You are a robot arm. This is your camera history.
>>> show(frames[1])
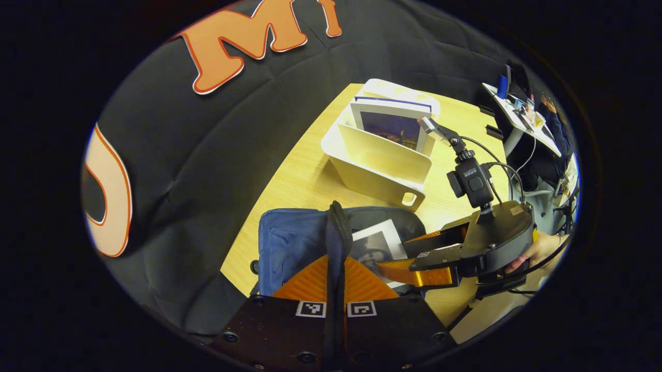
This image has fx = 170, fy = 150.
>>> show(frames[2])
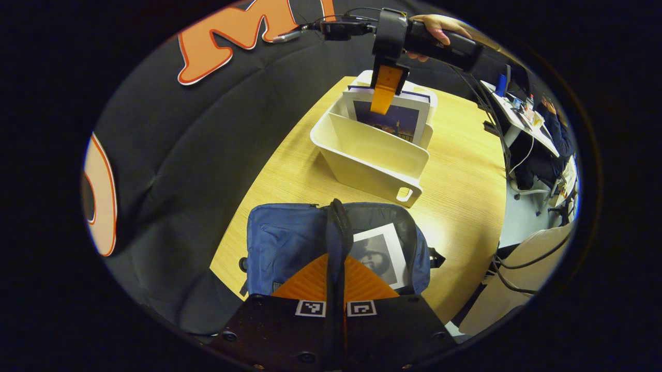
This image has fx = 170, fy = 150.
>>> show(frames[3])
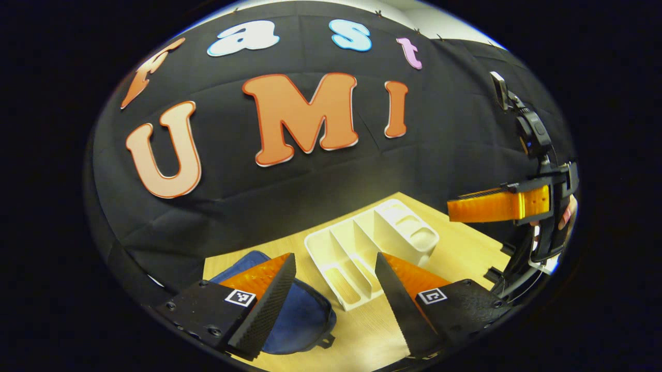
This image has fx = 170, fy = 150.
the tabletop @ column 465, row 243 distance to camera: 41.8 cm
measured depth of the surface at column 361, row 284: 36.9 cm
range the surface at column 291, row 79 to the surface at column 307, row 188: 41.5 cm
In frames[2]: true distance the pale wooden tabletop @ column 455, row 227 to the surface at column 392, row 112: 34.4 cm
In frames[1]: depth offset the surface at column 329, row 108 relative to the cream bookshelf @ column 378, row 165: 19.9 cm
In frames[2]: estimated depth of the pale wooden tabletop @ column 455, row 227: 32.1 cm
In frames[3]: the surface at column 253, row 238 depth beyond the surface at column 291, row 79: 19.4 cm
